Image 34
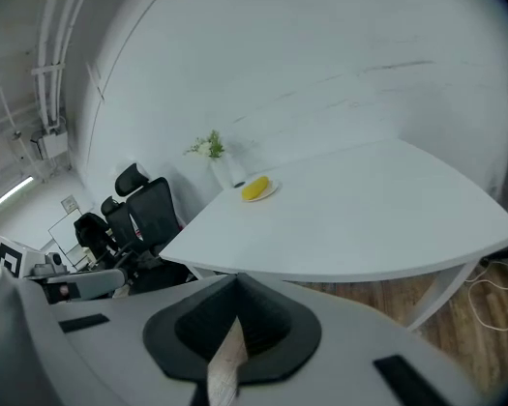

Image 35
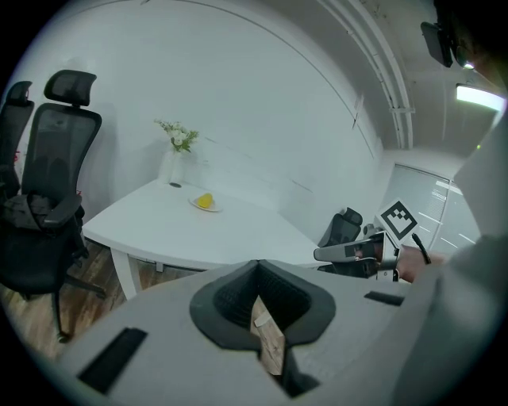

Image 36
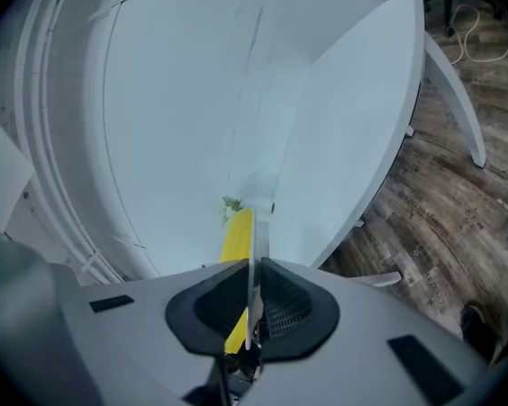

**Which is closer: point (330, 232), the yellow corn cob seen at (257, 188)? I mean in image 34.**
Point (330, 232)

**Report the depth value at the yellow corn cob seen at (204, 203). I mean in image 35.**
Approx. 492 millimeters

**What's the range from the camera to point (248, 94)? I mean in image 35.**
Approx. 665 millimeters

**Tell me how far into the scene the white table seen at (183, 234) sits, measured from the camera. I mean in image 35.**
Approx. 304 millimeters

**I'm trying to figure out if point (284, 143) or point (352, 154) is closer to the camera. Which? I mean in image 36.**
Point (352, 154)

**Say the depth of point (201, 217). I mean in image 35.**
Approx. 435 millimeters

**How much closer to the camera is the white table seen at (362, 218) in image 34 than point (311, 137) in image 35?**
687 millimeters

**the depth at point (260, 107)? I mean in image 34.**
Approx. 656 millimeters

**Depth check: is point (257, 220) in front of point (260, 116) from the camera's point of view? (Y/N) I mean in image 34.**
Y

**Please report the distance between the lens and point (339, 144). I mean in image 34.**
Approx. 620 millimeters

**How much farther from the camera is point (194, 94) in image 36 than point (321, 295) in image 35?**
535 millimeters

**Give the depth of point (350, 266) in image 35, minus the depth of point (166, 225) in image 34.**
-882 millimeters

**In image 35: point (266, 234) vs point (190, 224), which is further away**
Point (266, 234)

